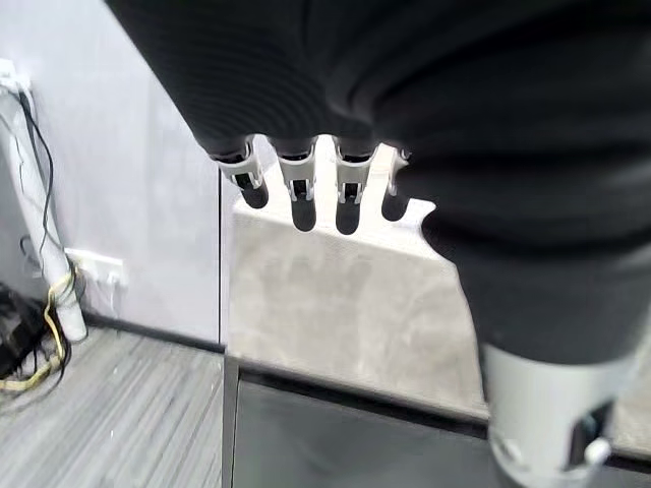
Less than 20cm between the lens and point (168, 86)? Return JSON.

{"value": true}

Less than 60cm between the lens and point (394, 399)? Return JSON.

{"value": true}

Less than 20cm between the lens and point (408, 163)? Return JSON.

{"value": true}

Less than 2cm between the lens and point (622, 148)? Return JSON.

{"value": false}

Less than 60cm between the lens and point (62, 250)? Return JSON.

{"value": false}

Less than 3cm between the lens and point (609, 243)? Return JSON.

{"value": false}

